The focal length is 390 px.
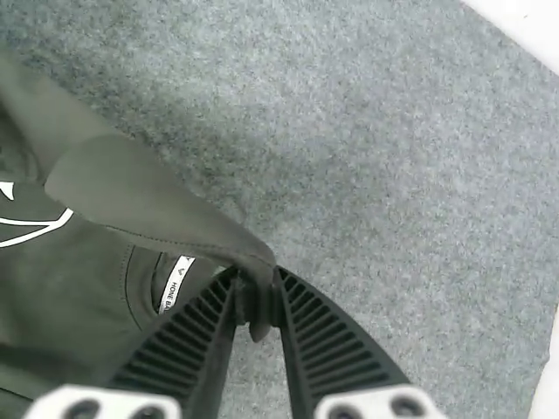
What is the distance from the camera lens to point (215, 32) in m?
0.308

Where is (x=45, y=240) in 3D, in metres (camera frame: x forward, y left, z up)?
(0.233, 0.143, -0.018)

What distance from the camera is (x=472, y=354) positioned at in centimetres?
40.0

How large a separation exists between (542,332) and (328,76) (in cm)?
36.4

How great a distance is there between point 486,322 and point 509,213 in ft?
0.383

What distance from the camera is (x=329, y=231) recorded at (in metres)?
0.343

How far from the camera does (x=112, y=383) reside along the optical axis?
0.078 metres

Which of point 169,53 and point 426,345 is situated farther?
point 426,345

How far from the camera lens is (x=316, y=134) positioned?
1.111 ft

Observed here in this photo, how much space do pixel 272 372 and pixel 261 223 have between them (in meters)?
0.123

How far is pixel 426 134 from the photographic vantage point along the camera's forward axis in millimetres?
381

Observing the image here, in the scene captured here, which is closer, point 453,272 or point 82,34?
point 82,34

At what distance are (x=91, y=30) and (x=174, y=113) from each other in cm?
7.8

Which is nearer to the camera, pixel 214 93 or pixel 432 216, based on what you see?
pixel 214 93

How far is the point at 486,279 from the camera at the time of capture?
0.407 meters

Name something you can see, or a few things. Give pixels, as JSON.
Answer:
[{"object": "green shirt", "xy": [141, 196]}, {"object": "neck label", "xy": [175, 279]}]

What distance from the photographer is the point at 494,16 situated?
40.2cm

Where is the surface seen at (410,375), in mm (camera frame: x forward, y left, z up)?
(374, -114, -157)
